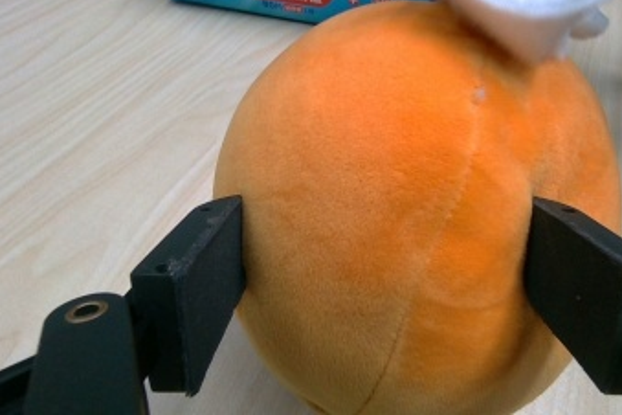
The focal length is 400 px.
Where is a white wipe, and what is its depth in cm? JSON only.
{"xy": [533, 10], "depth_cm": 7.7}
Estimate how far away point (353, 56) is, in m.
0.08
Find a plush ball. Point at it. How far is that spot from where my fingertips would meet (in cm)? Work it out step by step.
Where the fingertips would meet: pixel (381, 217), depth ≈ 11.2 cm
Plush ball: pixel (402, 134), depth ≈ 7.6 cm
Forward = object depth − fingertip depth = 7.6 − 11.2 = -3.6 cm
Right of the fingertips ≈ 0.1 cm
Down from the fingertips ≈ -1.8 cm
Total distance = √(forward² + right² + down²) = √((-3.6)² + 0.1² + (-1.8)²) = 4.0 cm
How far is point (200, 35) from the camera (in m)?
0.26
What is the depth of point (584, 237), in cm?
7.0
